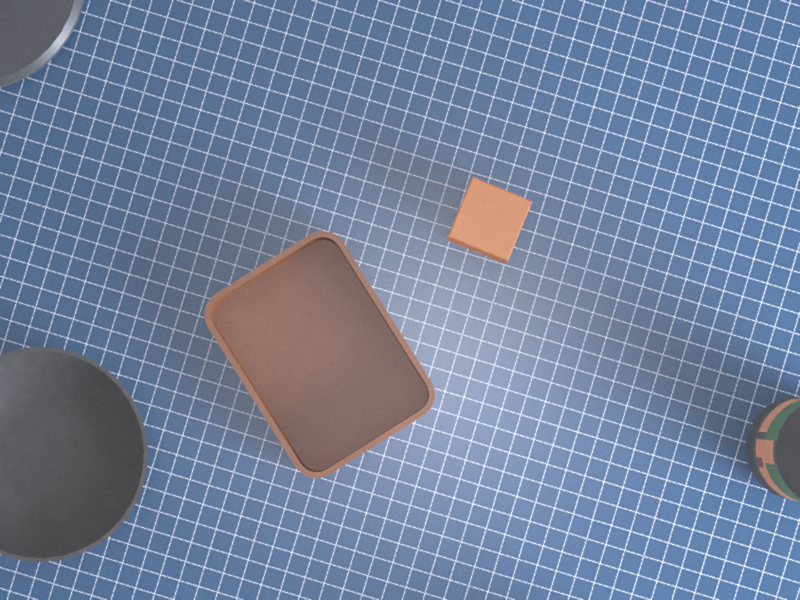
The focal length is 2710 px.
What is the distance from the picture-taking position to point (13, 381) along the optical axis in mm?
1983

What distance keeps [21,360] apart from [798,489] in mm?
571

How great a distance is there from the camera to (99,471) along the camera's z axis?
199.0 cm

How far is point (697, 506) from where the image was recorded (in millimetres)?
1997

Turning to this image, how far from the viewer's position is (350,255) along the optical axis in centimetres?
196.1

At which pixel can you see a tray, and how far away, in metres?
[319,354], 1.996 metres

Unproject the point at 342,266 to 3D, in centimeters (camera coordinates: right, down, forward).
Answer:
(-4.2, -2.5, 199.8)

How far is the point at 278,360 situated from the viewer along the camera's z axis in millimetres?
1995

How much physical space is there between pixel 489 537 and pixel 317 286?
8.82 inches

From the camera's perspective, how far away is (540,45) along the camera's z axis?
2009 millimetres

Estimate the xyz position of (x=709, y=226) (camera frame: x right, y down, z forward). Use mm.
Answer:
(229, -54, 2005)

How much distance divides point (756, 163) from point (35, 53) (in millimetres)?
537

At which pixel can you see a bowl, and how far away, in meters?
[65, 454], 1.990 meters

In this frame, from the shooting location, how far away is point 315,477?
1.955m

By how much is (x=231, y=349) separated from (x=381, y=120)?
0.663 feet

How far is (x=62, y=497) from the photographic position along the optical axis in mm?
1989
